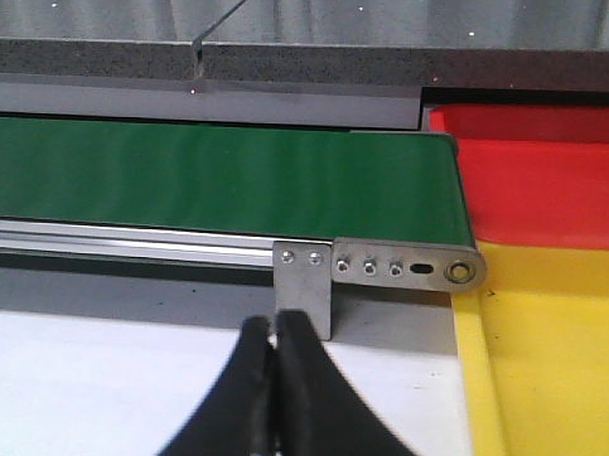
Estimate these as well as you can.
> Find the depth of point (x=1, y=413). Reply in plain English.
Maybe 0.33 m.
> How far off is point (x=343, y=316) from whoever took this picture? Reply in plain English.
0.39 m.
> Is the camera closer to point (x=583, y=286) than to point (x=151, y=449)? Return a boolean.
false
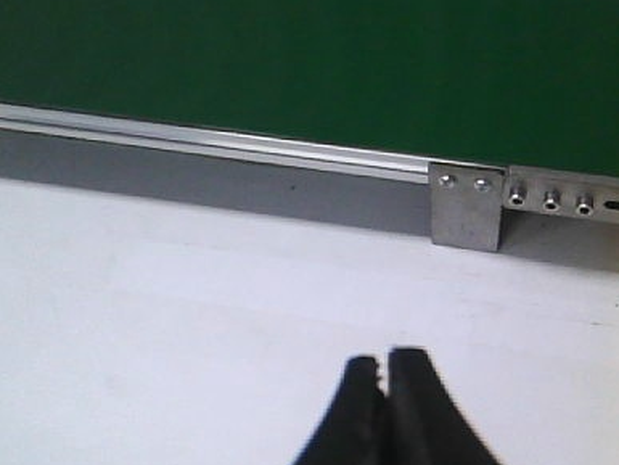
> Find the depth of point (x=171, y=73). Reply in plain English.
Maybe 0.38 m.
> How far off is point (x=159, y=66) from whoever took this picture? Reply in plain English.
0.39 m.
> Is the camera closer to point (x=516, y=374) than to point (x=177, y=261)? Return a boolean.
true
